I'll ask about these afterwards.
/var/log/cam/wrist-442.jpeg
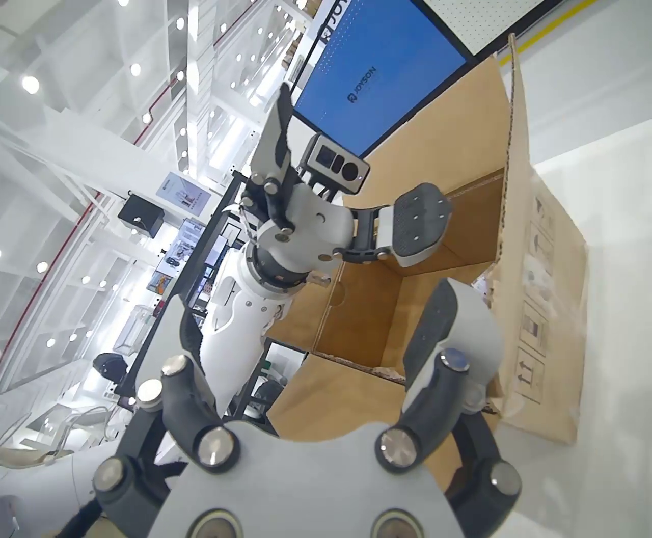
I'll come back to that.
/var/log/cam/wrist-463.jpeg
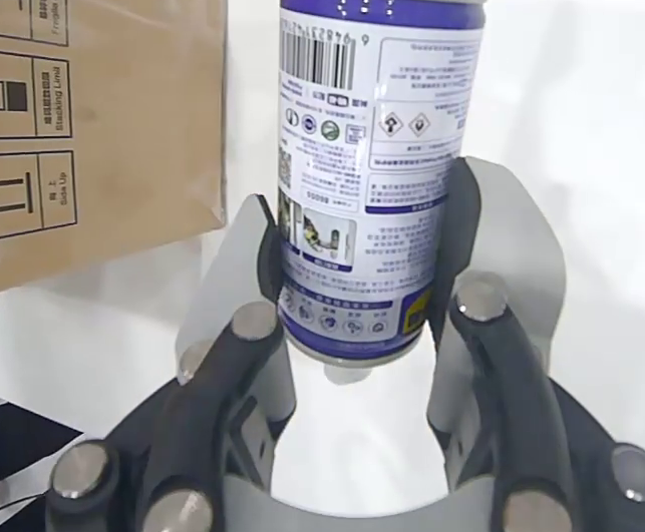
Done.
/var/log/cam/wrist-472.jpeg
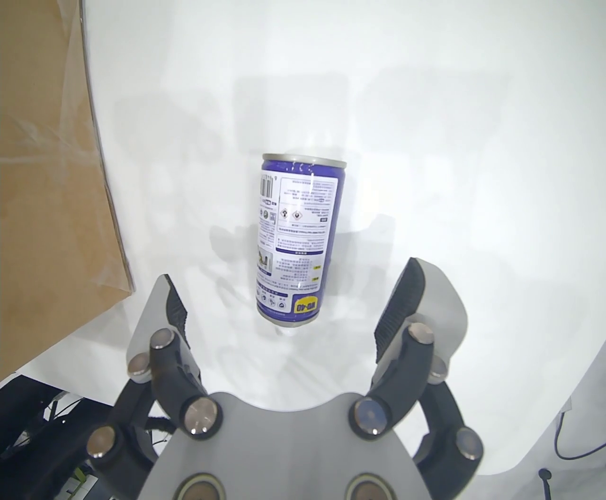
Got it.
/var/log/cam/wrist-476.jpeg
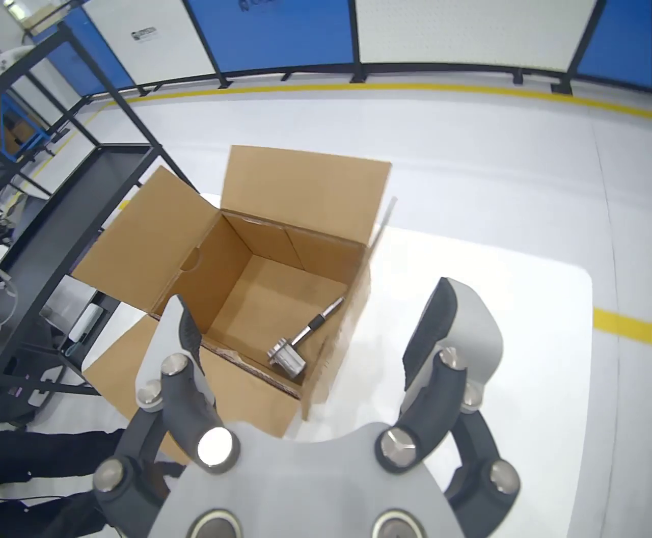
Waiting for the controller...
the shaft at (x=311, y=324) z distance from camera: 47.8 centimeters.
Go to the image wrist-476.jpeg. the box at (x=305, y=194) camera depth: 39.8 centimeters.
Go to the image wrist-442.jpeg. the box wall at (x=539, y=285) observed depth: 19.7 centimeters.
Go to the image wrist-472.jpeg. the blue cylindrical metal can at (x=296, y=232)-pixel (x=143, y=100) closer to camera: The blue cylindrical metal can at (x=296, y=232).
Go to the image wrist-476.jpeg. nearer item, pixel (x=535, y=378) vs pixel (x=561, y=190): Pixel (x=535, y=378).
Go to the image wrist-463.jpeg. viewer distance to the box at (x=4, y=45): 18.8 centimeters.
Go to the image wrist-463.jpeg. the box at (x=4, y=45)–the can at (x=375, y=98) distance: 17.4 centimeters.
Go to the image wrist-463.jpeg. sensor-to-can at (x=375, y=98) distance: 8.9 centimeters.
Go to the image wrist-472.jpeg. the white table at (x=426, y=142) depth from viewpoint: 13.4 centimeters.
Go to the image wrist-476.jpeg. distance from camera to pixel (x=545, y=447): 34.1 centimeters.
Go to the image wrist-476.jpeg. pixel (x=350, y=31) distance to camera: 177.6 centimeters.
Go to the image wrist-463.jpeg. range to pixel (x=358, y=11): 8.0 centimeters.
